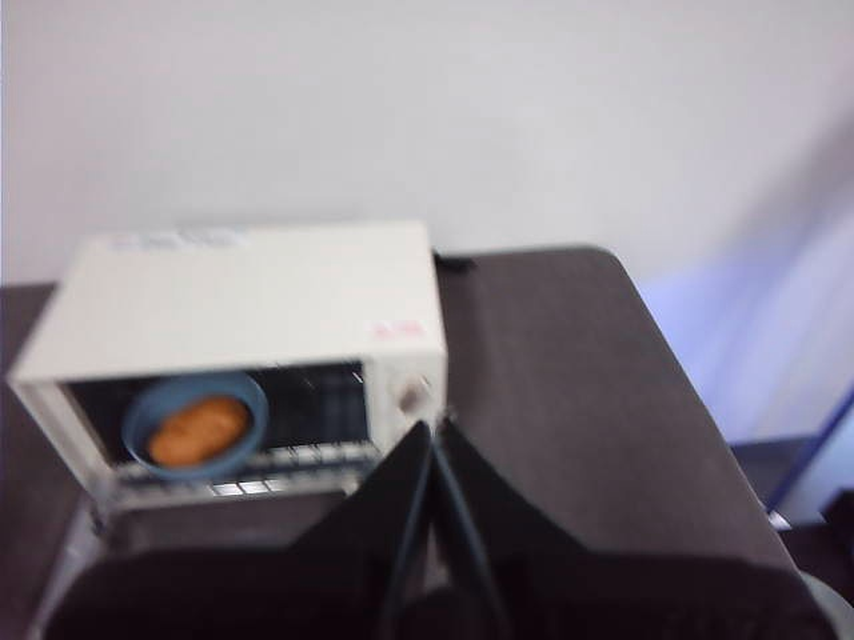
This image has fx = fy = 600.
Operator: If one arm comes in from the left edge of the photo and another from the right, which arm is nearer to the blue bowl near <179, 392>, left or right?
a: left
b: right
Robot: a: left
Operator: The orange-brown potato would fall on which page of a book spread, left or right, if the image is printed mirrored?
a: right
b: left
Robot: a: right
